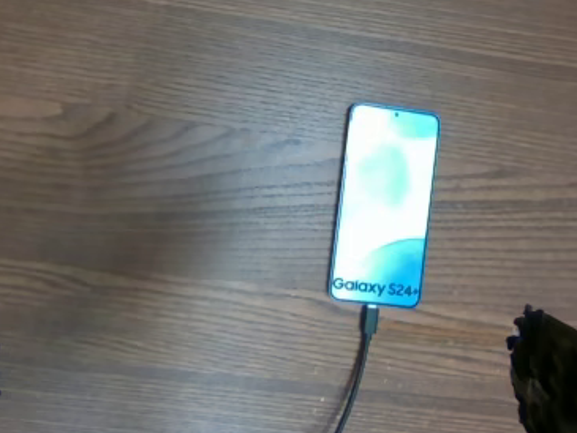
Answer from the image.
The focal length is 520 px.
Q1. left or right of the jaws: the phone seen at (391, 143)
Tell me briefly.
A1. right

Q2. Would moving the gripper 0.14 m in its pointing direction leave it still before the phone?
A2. yes

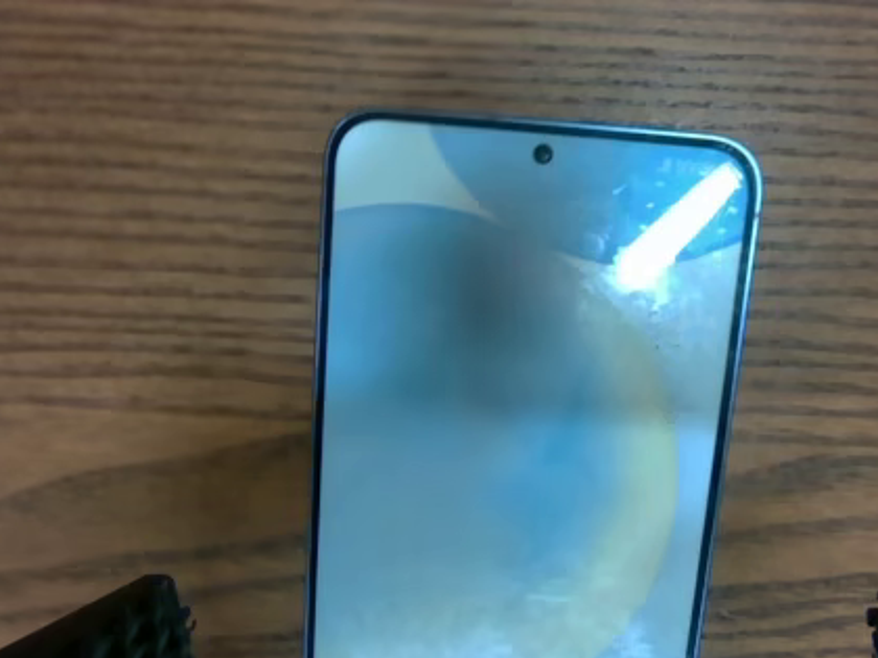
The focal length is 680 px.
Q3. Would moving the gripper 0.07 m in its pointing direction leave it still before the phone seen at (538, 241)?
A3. no

